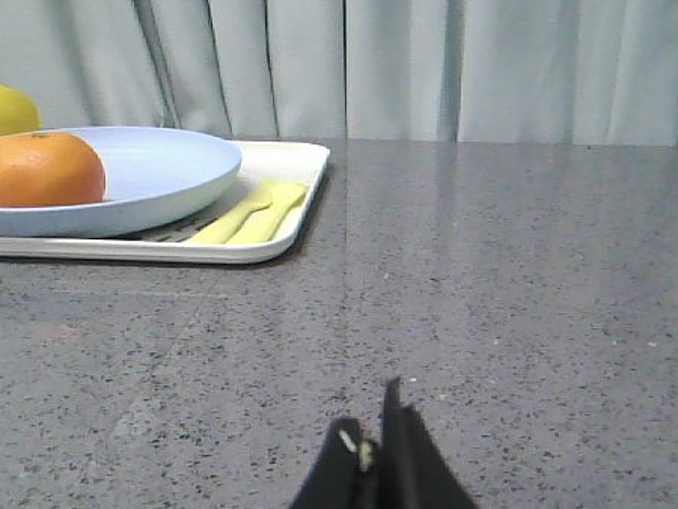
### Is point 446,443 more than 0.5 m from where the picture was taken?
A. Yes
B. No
B

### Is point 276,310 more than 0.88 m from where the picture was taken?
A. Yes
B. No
B

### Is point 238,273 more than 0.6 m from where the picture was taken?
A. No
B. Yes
A

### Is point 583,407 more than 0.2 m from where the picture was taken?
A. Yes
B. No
A

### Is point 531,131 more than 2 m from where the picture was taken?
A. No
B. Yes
A

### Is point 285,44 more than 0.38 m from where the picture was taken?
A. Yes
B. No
A

